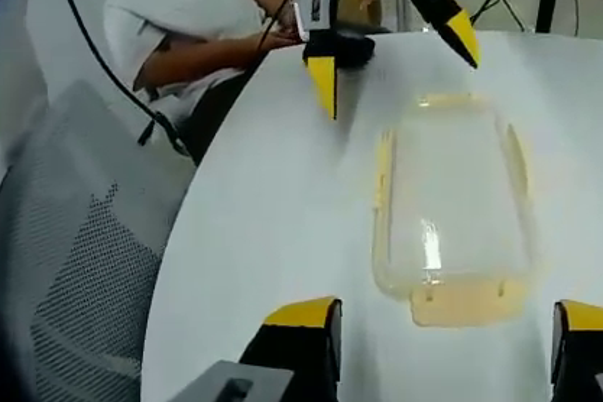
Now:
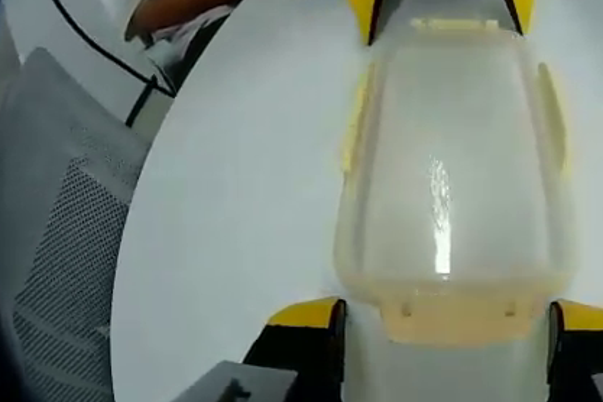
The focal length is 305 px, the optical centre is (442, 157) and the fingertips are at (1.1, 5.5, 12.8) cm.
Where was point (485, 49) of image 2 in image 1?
[466, 114]
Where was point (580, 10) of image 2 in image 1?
[543, 74]
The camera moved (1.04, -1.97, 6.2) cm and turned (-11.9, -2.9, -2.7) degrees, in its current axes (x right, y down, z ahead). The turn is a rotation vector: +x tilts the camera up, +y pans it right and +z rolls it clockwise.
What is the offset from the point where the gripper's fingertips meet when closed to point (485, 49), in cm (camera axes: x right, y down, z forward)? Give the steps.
Same point in image 1: (466, 114)
Lens distortion: small
With the camera's turn undone = (466, 114) rotated by (11.9, 2.9, 2.7) degrees = (487, 48)
Parallax in x = 487 − 485 = 2 px, too small to triangulate
Depth by eye ≈ 20.9 cm
Right of the camera ≈ 3.1 cm
Down from the camera ≈ -7.7 cm
Offset = (right, down, depth) − fingertips = (3.1, -7.7, 20.9) − (1.1, 5.5, 12.8) = (2.0, -13.2, 8.1) cm
Between the fingers? no
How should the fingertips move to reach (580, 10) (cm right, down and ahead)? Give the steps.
Same point in image 1: (543, 74)
Lens distortion: too large to triangulate
Depth by eye ≈ 24.9 cm
Right of the camera ≈ 13.4 cm
Down from the camera ≈ -14.2 cm
Offset = (right, down, depth) − fingertips = (13.4, -14.2, 24.9) − (1.1, 5.5, 12.8) = (12.3, -19.7, 12.1) cm
Between the fingers? no
